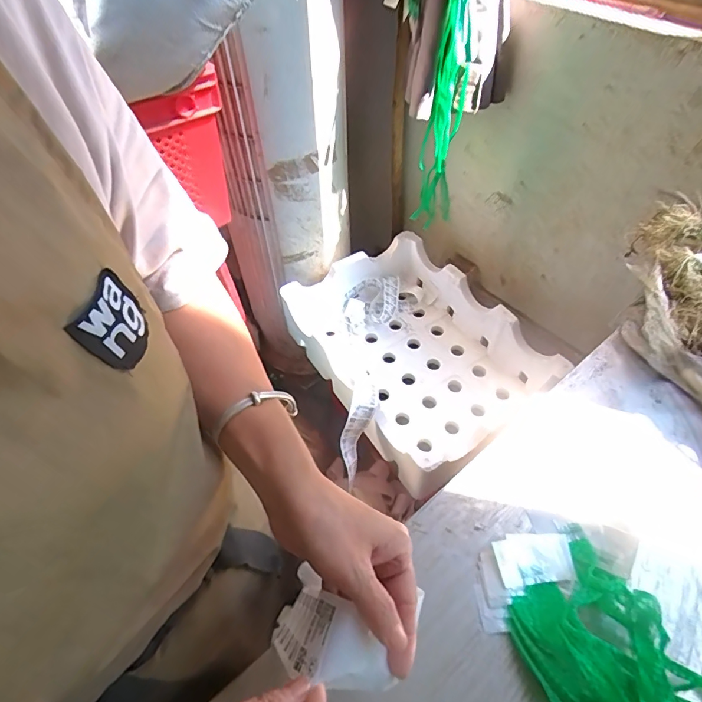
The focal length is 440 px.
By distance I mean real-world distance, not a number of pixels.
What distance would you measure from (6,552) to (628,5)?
0.98 metres

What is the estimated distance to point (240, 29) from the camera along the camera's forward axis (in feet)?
2.51

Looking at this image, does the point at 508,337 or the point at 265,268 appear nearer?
the point at 508,337

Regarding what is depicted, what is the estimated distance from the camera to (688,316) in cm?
54.2

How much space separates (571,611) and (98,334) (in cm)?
41.7

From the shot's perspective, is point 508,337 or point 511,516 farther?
point 508,337

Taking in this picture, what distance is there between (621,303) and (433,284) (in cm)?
45.5

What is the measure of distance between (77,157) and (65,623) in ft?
0.71

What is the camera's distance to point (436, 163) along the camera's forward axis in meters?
0.97

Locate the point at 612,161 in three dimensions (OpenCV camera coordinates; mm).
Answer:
(494, -358, 839)

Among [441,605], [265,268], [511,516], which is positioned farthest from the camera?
[265,268]

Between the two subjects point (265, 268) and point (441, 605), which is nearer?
point (441, 605)

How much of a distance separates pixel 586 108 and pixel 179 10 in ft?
2.26

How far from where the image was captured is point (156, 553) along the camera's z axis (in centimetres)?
25.0

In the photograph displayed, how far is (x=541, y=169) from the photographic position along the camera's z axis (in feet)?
3.17

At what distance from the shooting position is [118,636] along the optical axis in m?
0.24

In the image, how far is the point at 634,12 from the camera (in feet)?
2.34

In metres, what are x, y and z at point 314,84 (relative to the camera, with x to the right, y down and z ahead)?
(-0.073, -0.539, 0.900)

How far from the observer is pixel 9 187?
6.56 inches

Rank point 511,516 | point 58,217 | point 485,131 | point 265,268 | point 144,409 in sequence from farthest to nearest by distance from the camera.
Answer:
point 265,268 > point 485,131 > point 511,516 > point 144,409 > point 58,217

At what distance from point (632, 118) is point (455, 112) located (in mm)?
318

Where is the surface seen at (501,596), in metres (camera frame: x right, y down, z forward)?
(0.135, 0.220, 0.399)

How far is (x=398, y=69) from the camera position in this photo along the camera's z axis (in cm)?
102.1
